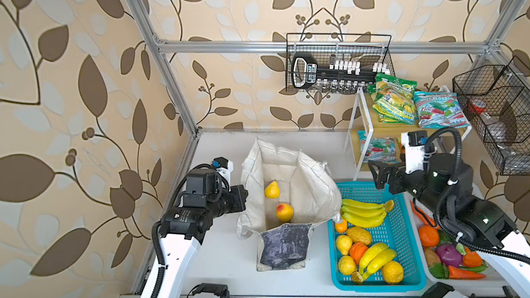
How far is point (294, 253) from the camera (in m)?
0.753
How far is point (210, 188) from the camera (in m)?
0.578
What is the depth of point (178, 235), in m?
0.481
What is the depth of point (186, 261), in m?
0.468
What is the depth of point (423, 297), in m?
0.681
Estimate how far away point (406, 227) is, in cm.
81.9
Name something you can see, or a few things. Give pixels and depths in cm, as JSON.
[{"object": "cream Monet print tote bag", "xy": [310, 185], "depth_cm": 84.0}, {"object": "yellow red mango", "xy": [284, 212], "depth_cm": 89.7}, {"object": "orange persimmon", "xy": [357, 250], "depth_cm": 81.4}, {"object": "yellow banana bunch front", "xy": [376, 256], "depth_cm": 78.6}]
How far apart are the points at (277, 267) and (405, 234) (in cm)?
42.4
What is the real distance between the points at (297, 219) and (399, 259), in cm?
35.8
